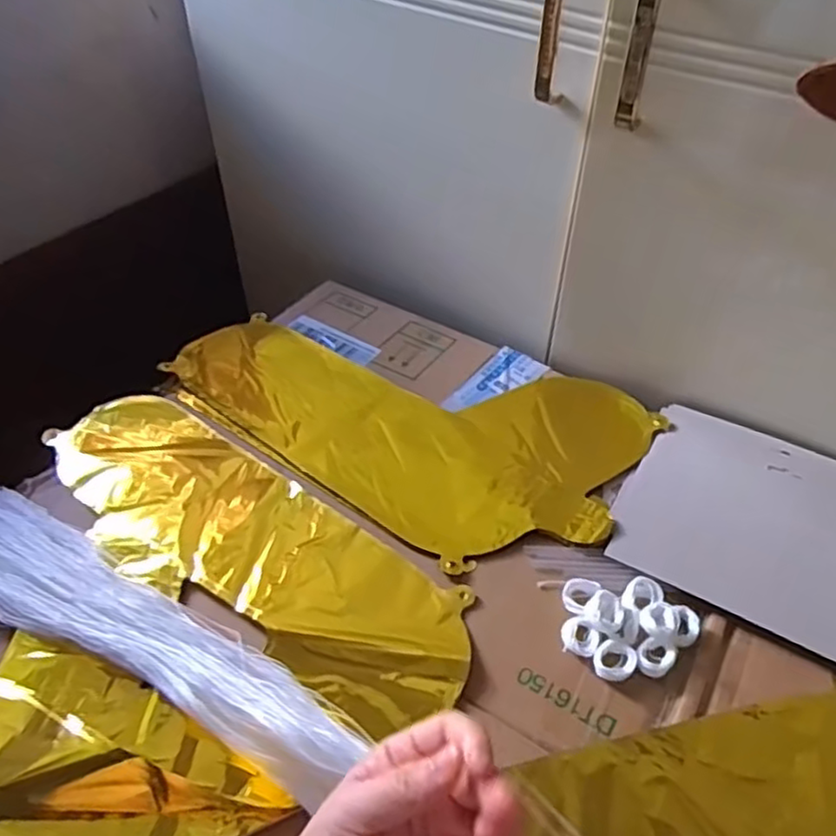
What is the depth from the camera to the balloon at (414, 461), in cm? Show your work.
Edges: (165, 369), (643, 458)
Actual size parallel to the image plane ~ 41.8 cm
Size in the image = sqrt((643 - 165)**2 + (458 - 369)**2) = 486 px
Focal length ~ 700 px
Depth = focal length * actual size / size in the image = 700 * 41.8 / 486 = 60.2 cm
